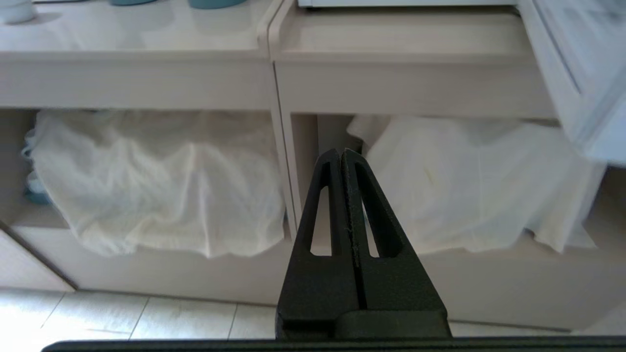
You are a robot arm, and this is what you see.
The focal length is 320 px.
Camera distance of the door seen at [563, 68]? -> It's roughly 27.8 centimetres from the lens.
Tell me how far into the scene the point at [377, 100] sits, measured from the camera. -> Depth: 48.7 centimetres.
The point at [240, 275] is less than 44 centimetres from camera, true? Answer yes or no. -> No.
Say the depth of the point at [570, 294]. -> Around 83.9 centimetres.
